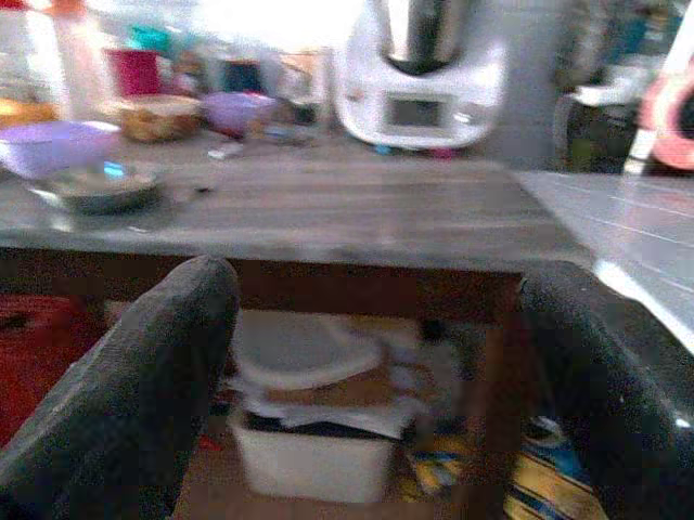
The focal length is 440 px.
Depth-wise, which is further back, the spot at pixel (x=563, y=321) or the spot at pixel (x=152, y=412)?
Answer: the spot at pixel (x=563, y=321)
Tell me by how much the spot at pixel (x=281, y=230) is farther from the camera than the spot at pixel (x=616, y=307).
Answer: 0.327 m
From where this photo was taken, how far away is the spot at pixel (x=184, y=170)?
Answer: 0.590 m
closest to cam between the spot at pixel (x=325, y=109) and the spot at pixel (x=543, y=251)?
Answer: the spot at pixel (x=543, y=251)
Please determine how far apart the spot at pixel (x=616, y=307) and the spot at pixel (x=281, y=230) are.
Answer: 0.345 m
